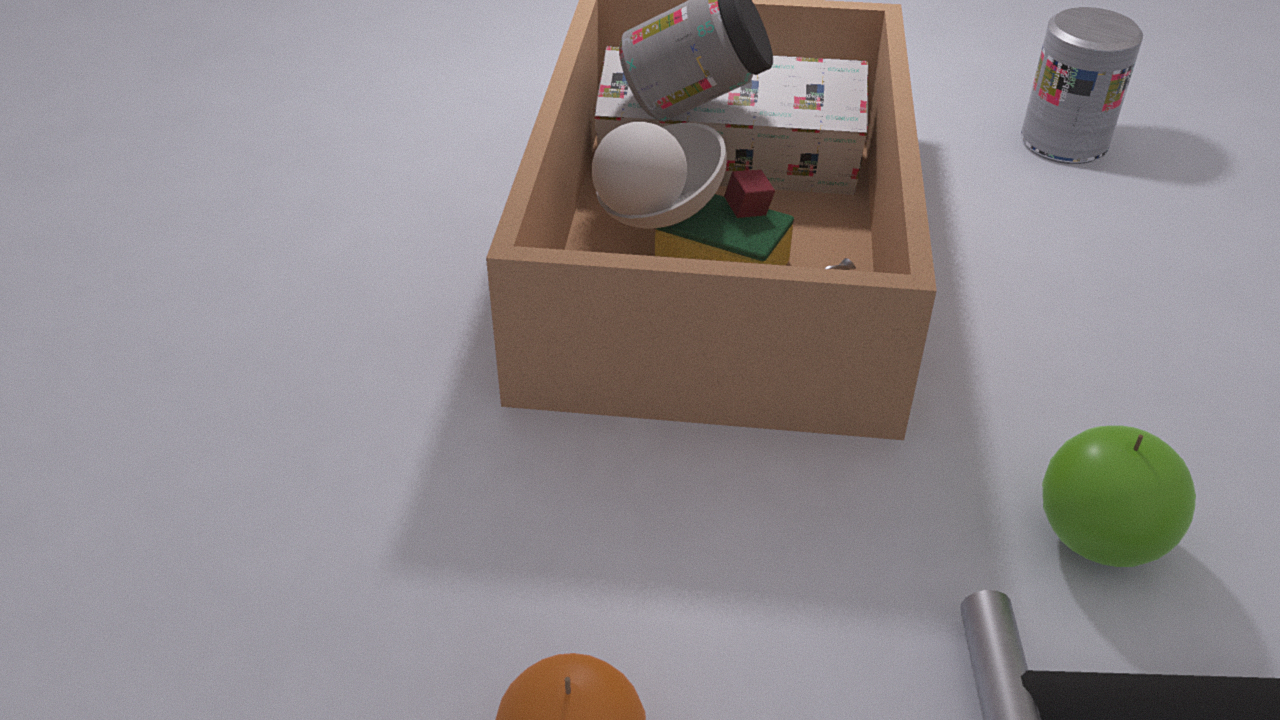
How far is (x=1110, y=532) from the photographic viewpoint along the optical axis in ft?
2.053

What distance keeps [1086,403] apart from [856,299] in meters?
0.204

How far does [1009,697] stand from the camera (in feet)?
1.877

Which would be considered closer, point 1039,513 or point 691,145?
point 1039,513

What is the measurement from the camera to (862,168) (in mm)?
978

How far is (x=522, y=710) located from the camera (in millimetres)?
526

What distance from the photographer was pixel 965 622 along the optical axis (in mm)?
619

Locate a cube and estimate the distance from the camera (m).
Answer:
(749, 193), 0.829 m

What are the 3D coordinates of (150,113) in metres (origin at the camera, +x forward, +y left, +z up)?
(1.047, 0.438, 0.221)

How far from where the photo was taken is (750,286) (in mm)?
676

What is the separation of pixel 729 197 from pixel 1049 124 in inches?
12.29

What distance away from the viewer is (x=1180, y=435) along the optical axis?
746 mm

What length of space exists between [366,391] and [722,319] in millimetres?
247

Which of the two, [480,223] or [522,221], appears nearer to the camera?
[522,221]

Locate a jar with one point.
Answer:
(694, 55)

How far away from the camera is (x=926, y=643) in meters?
0.627

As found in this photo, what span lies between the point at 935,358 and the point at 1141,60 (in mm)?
523

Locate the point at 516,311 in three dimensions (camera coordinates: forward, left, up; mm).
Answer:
(708, 75, 29)
